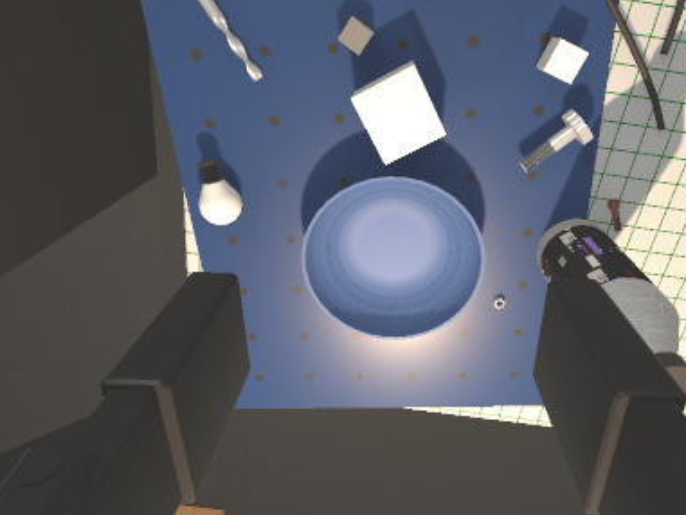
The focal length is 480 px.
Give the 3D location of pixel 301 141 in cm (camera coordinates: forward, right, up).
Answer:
(40.6, -3.4, 9.8)

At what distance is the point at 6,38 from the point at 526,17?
2.156 feet

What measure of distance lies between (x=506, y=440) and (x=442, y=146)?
4.103ft

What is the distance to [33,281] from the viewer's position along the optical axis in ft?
4.29

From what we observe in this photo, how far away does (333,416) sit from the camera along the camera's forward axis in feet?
4.66

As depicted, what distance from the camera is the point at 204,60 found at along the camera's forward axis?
1.264 ft

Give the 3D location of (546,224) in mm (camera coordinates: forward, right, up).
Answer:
(415, 182, 30)

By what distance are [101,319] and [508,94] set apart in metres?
1.27

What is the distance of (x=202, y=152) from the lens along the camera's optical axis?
420 mm

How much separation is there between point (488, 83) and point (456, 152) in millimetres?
59

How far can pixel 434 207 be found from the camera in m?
0.41

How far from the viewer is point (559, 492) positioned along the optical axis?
1474mm

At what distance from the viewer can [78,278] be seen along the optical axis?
128.8 centimetres

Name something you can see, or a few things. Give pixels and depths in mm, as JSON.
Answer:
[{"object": "bowl", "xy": [393, 258], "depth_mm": 442}, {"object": "bottle", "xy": [623, 283], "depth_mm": 310}, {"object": "cube", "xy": [355, 35], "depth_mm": 346}, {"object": "bulb", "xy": [216, 195], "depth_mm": 405}, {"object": "bolt", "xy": [559, 139], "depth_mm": 362}, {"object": "block", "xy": [398, 112], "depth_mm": 349}]

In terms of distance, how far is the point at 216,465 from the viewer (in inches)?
61.41
